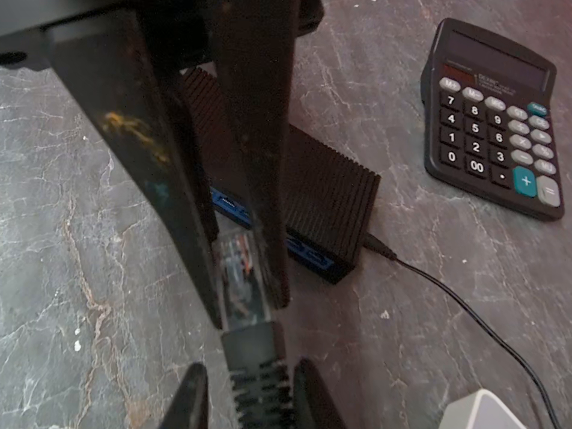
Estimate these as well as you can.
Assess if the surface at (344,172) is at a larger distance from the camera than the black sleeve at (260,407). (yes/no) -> yes
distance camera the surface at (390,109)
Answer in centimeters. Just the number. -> 34.2
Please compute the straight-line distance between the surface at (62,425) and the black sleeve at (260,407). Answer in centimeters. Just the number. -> 13.0
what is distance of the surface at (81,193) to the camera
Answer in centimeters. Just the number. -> 21.6
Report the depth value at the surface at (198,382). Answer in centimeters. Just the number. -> 9.0
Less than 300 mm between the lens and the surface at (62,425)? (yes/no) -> yes
